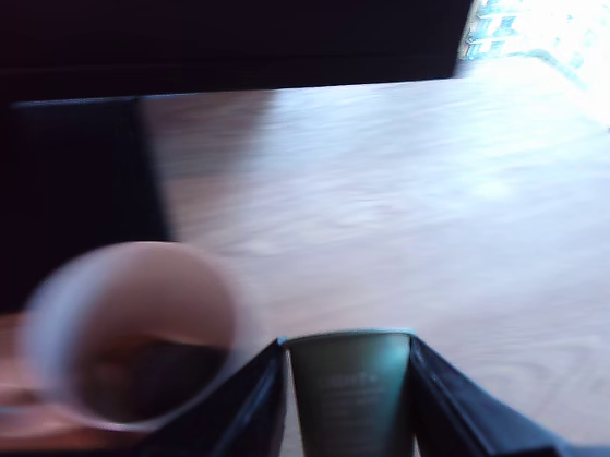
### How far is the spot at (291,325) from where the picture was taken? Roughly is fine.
29 centimetres

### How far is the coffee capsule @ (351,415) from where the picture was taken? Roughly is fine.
10 centimetres

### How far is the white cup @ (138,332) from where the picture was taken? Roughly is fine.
25 centimetres

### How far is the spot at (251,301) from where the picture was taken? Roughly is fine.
30 centimetres

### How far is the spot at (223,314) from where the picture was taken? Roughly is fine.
23 centimetres

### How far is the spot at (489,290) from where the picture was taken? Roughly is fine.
33 centimetres

